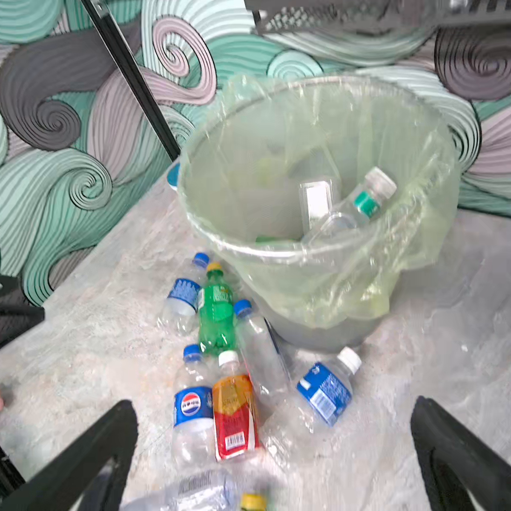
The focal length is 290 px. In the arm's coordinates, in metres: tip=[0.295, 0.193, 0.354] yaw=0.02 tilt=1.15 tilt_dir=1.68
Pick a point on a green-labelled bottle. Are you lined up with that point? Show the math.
Green-labelled bottle: pixel (216, 331)
Going straight down, the gripper lands at: (326, 474)
Offset right in the picture ~ -0.148 m
Offset up in the picture ~ 0.174 m
Picture right, in the arm's axes = (cos(yaw), sin(yaw)) = (cos(0.02), sin(0.02)) = (1.000, 0.020)
Picture up, in the arm's axes = (-sin(yaw), cos(yaw)) = (-0.020, 1.000)
Move = offset right * picture right + offset up * picture up = -0.148 * (1.000, 0.020) + 0.174 * (-0.020, 1.000) = (-0.151, 0.171) m
New position = tip + move = (0.295, 0.193) + (-0.151, 0.171) = (0.144, 0.364) m
Distance to move = sqrt((-0.151)**2 + 0.171**2) = 0.228 m
Lined up (within 0.02 m)? 0.228 >= 0.02, so no
